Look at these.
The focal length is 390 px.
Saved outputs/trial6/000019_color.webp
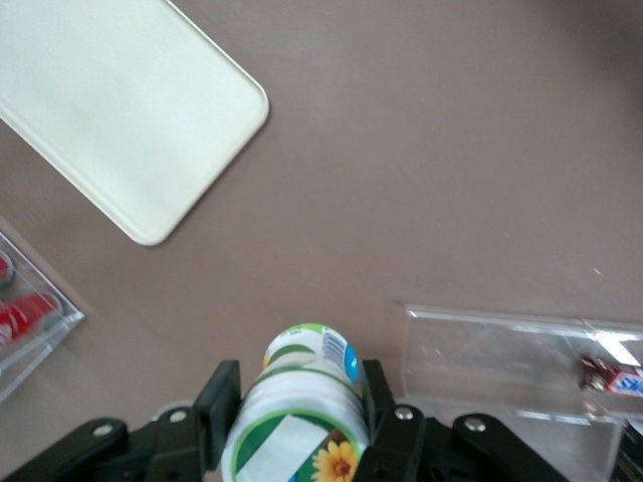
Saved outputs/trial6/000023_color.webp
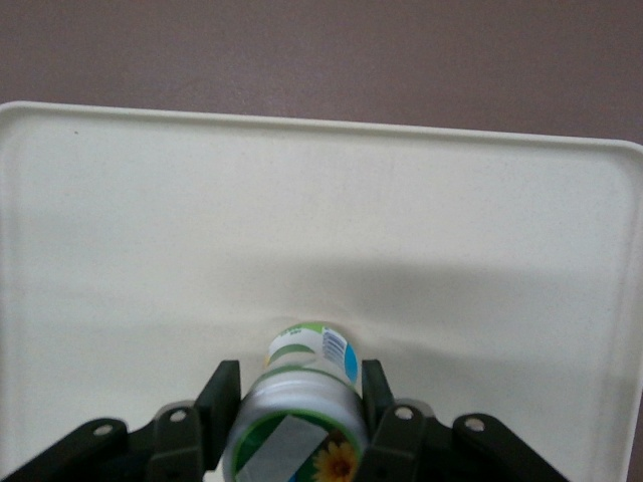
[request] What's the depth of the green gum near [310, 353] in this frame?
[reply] The camera depth at the green gum near [310, 353] is 6.9 in.
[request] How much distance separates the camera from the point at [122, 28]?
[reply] The image puts the point at [122, 28] at a depth of 8.5 in.
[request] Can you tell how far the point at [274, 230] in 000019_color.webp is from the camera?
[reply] The camera sees the point at [274, 230] in 000019_color.webp at a depth of 20.3 in.
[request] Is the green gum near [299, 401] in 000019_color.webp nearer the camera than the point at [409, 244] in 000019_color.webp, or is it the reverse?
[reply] Comparing the green gum near [299, 401] in 000019_color.webp with the point at [409, 244] in 000019_color.webp, the nearer to the camera is the green gum near [299, 401] in 000019_color.webp.
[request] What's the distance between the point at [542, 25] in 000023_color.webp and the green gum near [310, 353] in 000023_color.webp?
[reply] Measured point to point, the point at [542, 25] in 000023_color.webp and the green gum near [310, 353] in 000023_color.webp are 8.3 in apart.
